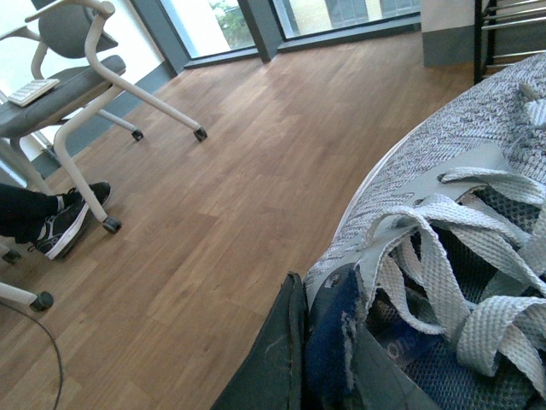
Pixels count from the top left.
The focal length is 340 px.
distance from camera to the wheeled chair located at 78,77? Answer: 1032 mm
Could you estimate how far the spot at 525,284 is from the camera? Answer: 96 mm
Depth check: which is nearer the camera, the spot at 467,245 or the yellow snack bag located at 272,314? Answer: I don't see any yellow snack bag in this image.
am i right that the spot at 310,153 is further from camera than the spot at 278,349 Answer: Yes
